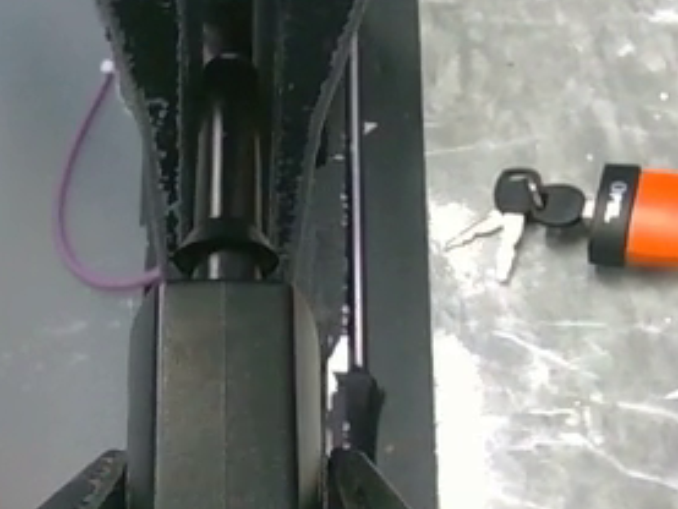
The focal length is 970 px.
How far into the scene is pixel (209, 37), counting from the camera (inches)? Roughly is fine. 5 inches
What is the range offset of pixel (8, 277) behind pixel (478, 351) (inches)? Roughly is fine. 5 inches
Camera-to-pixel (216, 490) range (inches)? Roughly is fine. 4 inches
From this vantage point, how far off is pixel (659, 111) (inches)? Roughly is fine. 19 inches
